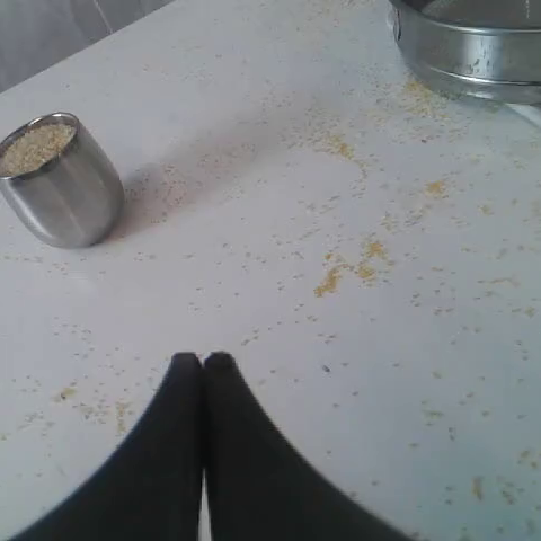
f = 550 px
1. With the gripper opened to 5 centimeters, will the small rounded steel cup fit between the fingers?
No.
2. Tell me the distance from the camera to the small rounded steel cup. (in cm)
34.4 centimeters.
